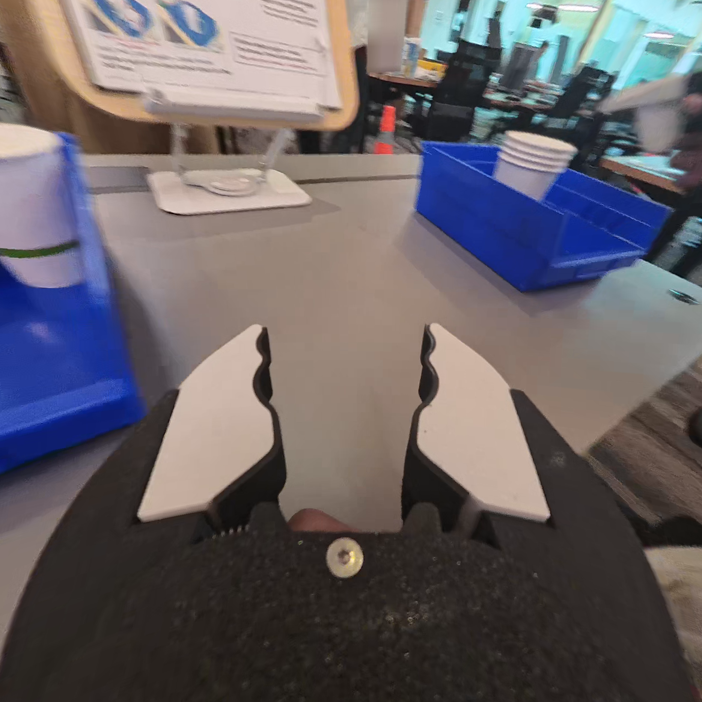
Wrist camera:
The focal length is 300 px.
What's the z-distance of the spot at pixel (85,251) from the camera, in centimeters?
16.6 cm.
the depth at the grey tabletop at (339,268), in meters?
0.377 m from the camera.
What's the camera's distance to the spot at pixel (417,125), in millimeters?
The depth is 2704 mm.
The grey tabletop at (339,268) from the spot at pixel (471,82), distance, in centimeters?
Estimated: 304.0 cm.
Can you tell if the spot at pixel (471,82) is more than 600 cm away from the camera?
No.
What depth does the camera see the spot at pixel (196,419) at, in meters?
About 0.079 m.
